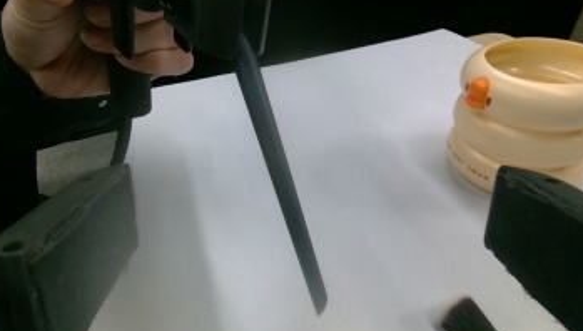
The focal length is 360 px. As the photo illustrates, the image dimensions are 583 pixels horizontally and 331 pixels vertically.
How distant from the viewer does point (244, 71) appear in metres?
0.115

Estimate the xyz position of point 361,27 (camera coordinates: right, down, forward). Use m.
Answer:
(0.176, -0.348, 0.909)

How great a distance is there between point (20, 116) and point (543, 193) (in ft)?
0.997

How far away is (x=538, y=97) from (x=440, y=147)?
121 millimetres

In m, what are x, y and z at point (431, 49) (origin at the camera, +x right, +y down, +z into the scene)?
(0.204, -0.169, 0.529)

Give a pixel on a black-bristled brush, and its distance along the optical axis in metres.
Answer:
(470, 328), 0.206 metres

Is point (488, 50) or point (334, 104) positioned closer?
point (488, 50)

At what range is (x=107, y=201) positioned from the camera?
7.3cm

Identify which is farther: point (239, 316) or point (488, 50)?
point (488, 50)

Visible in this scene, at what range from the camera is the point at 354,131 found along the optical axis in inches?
15.21

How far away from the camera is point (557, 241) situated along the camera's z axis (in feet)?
0.238

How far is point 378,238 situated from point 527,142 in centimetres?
12.2

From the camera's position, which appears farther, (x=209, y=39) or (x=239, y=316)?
(x=239, y=316)

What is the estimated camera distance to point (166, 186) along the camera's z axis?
345 mm

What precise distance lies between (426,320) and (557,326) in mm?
71

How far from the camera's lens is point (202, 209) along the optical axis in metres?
0.316

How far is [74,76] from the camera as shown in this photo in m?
0.214

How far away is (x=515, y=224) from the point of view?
8.1 centimetres
